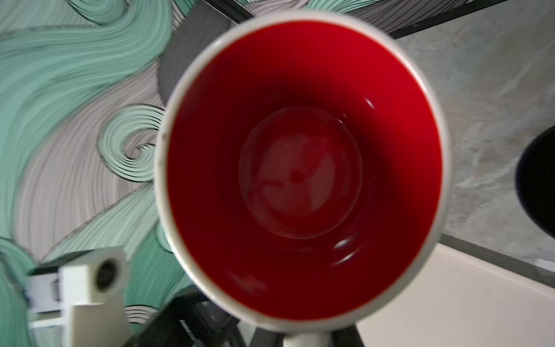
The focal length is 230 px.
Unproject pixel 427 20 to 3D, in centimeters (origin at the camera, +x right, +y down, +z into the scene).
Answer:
(27.6, -26.3, 37.7)

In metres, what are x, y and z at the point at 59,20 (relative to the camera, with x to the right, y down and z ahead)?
(-0.409, -0.274, 0.477)

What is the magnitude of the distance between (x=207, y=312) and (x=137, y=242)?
1.459 ft

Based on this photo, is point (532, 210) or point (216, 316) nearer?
point (532, 210)

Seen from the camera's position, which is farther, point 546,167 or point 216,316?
point 216,316

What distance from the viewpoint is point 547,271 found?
7.57 inches

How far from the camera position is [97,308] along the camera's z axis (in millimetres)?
188

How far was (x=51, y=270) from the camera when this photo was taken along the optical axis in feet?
0.584

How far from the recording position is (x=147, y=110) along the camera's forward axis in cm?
56.5

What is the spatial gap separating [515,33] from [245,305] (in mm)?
420

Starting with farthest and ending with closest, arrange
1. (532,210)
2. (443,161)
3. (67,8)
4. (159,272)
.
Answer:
(159,272) > (67,8) > (532,210) > (443,161)

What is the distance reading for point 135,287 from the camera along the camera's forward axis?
61.3 cm

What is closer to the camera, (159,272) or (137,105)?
(137,105)

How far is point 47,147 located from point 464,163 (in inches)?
28.61

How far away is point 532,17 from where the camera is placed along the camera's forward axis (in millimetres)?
240

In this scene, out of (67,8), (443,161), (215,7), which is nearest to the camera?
(443,161)

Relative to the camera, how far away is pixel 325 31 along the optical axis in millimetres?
68

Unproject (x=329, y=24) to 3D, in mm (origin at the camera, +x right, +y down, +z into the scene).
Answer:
(16, -42, 65)

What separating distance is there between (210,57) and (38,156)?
0.616 metres

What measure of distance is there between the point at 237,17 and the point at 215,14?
0.055 metres

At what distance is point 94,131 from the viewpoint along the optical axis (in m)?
0.530

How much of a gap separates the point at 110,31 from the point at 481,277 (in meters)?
0.743

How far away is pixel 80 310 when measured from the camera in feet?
0.584
